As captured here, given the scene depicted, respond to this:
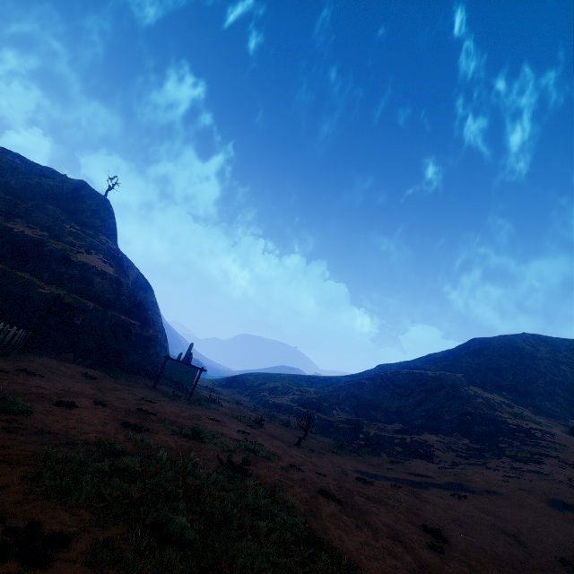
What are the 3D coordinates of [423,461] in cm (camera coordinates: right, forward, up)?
(900, 1888, -1147)

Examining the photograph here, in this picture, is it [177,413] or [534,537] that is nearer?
[534,537]

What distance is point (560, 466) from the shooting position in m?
16.2

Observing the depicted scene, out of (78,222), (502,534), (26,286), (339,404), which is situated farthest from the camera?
(78,222)

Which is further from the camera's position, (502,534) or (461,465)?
(461,465)

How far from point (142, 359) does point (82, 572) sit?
22.6 meters

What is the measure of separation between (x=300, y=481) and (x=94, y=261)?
26.0m

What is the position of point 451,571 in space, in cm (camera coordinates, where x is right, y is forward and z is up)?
(348, 607, -602)

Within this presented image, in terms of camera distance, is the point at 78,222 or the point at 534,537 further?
the point at 78,222

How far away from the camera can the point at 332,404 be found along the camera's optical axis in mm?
33750

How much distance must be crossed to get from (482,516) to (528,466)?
9223mm

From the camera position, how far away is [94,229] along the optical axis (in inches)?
1489

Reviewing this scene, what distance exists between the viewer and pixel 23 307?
15.7 m

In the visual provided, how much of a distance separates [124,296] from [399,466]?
24298 mm

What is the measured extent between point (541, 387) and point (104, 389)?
4403 cm

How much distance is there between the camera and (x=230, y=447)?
9766 mm

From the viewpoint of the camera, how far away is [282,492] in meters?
7.04

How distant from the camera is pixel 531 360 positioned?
129 feet

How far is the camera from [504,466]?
54.3 feet

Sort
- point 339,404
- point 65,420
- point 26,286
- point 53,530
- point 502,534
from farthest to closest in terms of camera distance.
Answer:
point 339,404, point 26,286, point 502,534, point 65,420, point 53,530

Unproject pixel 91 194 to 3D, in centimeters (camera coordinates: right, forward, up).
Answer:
(-2878, 4234, 1370)

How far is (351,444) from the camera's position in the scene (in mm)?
22859

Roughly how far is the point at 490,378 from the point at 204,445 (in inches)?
1609
